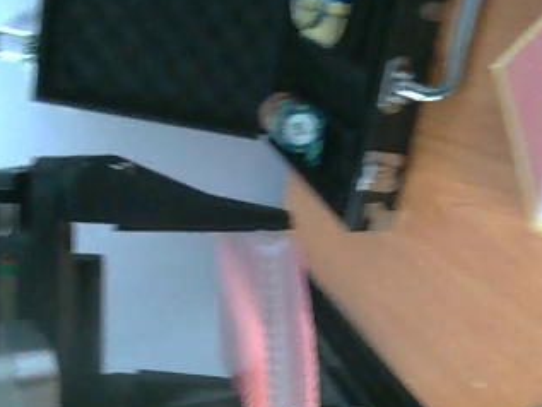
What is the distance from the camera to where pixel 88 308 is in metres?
0.25

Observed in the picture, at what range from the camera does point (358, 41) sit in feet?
1.59

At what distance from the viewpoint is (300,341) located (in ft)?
0.67

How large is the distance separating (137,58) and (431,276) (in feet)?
1.11

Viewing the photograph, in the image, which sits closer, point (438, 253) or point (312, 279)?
point (438, 253)

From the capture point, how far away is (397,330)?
438 millimetres

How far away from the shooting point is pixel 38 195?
211 millimetres

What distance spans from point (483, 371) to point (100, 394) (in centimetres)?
20.6

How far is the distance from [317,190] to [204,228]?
277 millimetres

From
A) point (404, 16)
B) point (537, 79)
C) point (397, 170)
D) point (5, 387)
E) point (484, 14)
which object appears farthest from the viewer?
point (397, 170)

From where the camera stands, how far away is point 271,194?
70.2 centimetres

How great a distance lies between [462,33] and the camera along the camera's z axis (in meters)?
0.37

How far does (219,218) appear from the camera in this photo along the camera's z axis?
23.0 centimetres

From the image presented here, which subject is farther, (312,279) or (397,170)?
(312,279)

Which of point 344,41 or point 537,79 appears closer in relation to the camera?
point 537,79

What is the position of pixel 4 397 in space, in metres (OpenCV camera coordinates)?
(-0.060, 0.044, 0.156)

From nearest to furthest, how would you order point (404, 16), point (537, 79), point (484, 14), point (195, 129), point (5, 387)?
point (5, 387) → point (537, 79) → point (484, 14) → point (404, 16) → point (195, 129)

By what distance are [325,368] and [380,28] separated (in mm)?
279

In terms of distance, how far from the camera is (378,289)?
1.534 ft

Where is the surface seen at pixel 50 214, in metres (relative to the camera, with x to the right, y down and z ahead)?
(-0.068, 0.003, 0.212)

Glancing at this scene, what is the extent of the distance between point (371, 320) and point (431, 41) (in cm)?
19.5

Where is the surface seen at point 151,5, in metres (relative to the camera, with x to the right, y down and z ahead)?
(-0.101, -0.169, 0.583)

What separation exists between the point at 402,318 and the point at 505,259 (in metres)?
0.11
